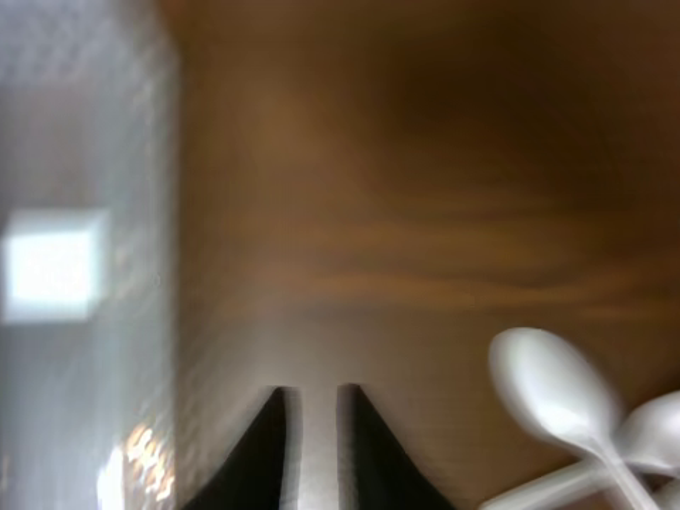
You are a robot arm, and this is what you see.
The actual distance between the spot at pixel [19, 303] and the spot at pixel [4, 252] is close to 28 millimetres.
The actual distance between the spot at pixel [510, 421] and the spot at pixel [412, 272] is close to 94 millimetres.
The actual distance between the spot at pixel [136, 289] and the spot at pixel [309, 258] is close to 92 millimetres.
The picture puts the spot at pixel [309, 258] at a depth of 241 millimetres.
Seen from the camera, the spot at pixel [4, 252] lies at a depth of 228 millimetres.
